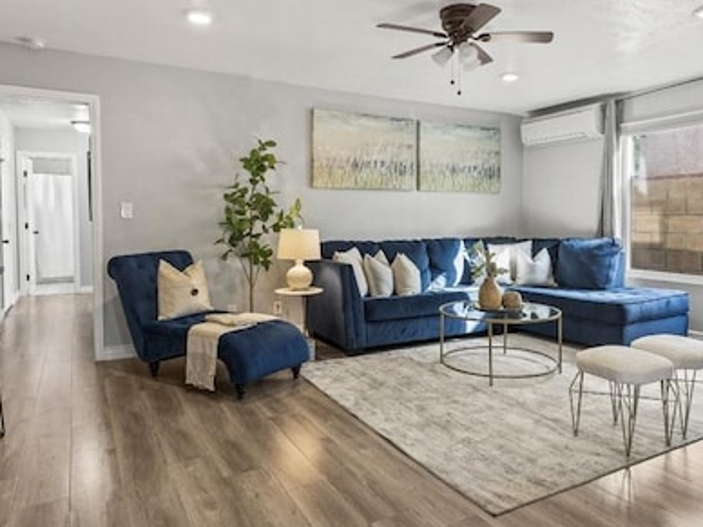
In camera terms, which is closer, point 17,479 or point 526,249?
point 17,479

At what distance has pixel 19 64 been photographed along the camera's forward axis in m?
4.15

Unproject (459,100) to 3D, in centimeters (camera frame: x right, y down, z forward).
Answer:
(118, -177, 580)

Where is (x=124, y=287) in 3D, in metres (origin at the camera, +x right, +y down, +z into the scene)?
(-1.62, 0.16, 4.05)

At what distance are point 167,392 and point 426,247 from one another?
9.17 ft

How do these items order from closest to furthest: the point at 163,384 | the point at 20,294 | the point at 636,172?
the point at 163,384 → the point at 636,172 → the point at 20,294

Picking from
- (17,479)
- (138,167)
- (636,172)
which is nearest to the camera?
(17,479)

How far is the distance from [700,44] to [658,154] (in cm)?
158

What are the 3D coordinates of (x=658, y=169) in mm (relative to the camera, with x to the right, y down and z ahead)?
(3053, -936, 5190)

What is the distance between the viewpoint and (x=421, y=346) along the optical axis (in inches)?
186

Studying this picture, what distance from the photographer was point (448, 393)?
3481 millimetres

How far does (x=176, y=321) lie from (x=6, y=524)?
1.93m

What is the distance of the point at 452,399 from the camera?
3.38 meters

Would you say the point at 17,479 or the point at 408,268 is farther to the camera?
the point at 408,268

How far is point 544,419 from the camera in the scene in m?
3.00

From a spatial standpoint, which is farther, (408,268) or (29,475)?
(408,268)

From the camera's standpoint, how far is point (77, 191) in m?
8.30

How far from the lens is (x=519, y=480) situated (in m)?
2.34

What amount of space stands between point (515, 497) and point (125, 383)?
9.10 ft

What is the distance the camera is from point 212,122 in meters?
4.78

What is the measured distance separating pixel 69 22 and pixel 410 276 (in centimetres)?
316

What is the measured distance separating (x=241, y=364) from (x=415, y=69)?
2.84 metres

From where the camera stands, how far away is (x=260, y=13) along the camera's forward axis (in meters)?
3.38
